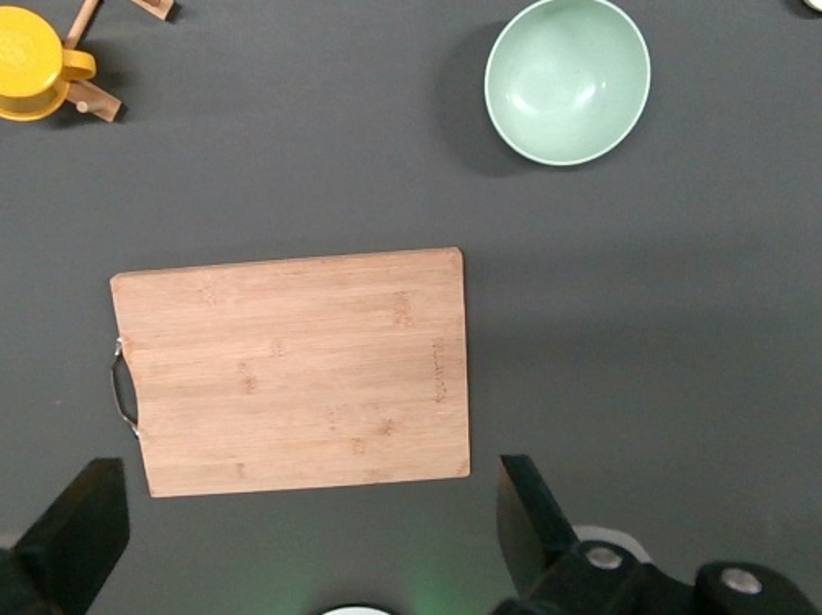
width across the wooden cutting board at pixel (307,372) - 321 mm
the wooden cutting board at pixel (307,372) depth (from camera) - 614 mm
